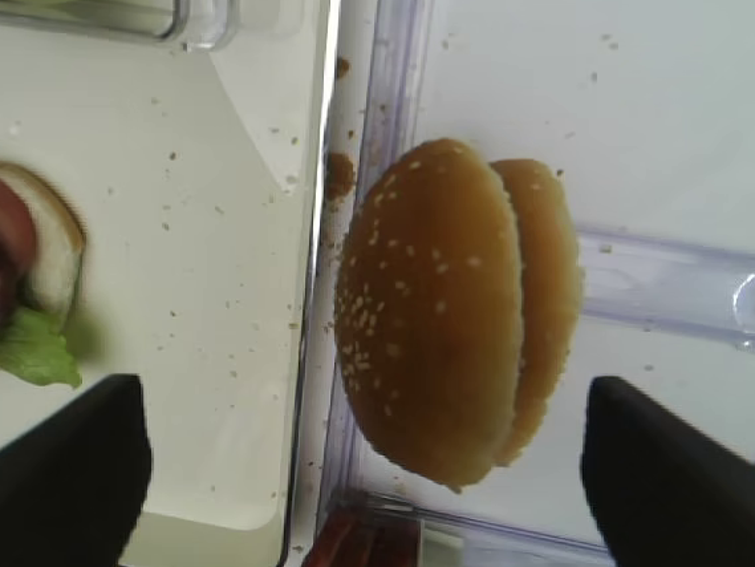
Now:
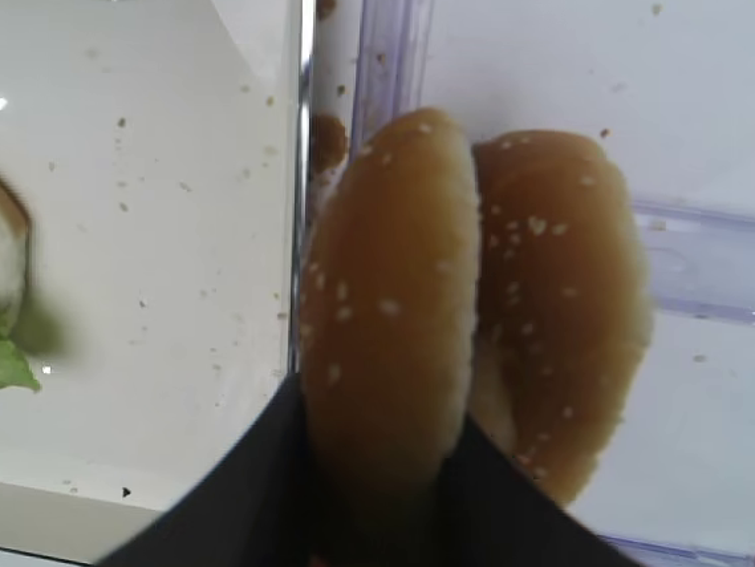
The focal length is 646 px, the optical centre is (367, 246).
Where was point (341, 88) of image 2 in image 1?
[351, 132]
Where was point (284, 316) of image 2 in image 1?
[295, 326]
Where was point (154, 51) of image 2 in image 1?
[203, 99]
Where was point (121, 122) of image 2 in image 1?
[172, 156]
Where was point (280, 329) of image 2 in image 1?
[291, 338]
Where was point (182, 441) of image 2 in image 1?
[197, 444]
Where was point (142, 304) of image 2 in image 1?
[173, 314]
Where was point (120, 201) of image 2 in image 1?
[163, 222]
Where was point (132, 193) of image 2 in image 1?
[174, 215]
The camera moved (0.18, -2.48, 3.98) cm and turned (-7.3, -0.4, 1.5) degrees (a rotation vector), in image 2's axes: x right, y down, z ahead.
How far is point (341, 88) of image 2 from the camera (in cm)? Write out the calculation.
Same point in image 1: (351, 132)
Lens distortion: small
Corrected for the turn = (351, 132) rotated by (7.3, 0.4, -1.5) degrees = (351, 45)
Parallax in y = 45 - 88 = -43 px
Pixels from centre = 45 - 246 = -201 px
Depth = (focal length × move down - pixels from centre × move ahead) / parallax = (646 × (-2.48) - (-201) × 3.98) / (-43) = (-1602.08 - (-799.98)) / (-43) = -802.1 / (-43) = 18.7 cm
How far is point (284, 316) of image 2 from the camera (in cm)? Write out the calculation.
Same point in image 1: (295, 326)
Lens distortion: small
Corrected for the turn = (295, 326) rotated by (7.3, 0.4, -1.5) degrees = (301, 245)
Parallax in y = 245 - 316 = -71 px
Pixels from centre = 245 - 246 = -1 px
Depth = (focal length × move down - pixels from centre × move ahead) / parallax = (646 × (-2.48) - (-1) × 3.98) / (-71) = (-1602.08 - (-3.98)) / (-71) = -1598.1 / (-71) = 22.5 cm
